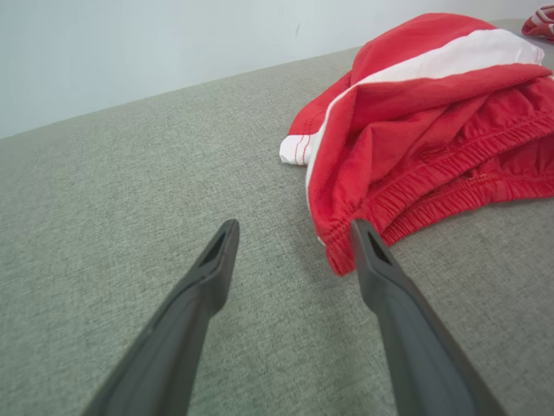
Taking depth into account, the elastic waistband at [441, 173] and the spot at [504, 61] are 10.8 cm apart.
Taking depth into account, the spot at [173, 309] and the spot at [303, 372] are 7.0 cm apart.
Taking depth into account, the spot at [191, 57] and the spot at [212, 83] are 18.7 cm apart.
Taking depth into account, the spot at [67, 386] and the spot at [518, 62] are 31.7 cm apart.
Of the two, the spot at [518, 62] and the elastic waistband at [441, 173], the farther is the spot at [518, 62].
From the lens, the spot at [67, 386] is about 11.6 cm away.
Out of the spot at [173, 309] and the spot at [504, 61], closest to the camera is the spot at [173, 309].
